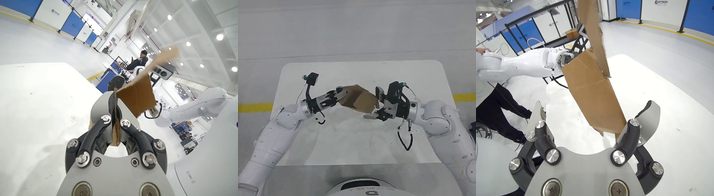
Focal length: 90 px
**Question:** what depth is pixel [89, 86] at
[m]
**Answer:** 0.64

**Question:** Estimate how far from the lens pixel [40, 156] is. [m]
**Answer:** 0.20

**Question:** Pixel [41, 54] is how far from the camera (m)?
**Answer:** 1.63

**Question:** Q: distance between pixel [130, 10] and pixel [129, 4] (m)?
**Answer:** 0.30

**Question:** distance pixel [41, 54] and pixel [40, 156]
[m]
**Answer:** 2.16

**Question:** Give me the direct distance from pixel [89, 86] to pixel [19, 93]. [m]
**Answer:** 0.41

